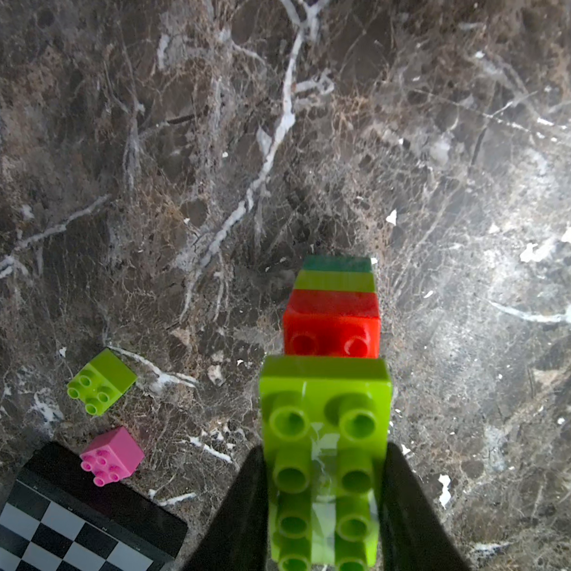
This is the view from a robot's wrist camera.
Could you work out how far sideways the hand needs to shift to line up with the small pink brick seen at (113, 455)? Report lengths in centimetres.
Roughly 15.8 centimetres to the left.

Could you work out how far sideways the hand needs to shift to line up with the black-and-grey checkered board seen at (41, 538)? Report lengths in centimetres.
Roughly 24.1 centimetres to the left.

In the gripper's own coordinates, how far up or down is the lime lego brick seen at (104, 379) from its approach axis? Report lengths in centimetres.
Move the gripper 7.4 centimetres down.

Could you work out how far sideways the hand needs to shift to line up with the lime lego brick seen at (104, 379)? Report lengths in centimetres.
Roughly 15.0 centimetres to the left.

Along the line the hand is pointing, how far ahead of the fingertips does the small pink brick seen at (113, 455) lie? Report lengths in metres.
The small pink brick seen at (113, 455): 0.102 metres.

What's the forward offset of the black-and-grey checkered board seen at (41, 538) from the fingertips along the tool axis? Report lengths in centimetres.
Roughly 9.1 centimetres ahead of the tips.

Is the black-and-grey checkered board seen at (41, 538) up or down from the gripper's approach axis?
Move the gripper down.

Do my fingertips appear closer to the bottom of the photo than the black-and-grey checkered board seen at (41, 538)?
No.

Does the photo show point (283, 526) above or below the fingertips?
In the photo, point (283, 526) is below the fingertips.

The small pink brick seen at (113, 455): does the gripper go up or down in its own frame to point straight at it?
It's down in the gripper's frame.

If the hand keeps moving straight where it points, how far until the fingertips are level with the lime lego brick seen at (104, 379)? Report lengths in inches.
I'd say 4.3 inches.

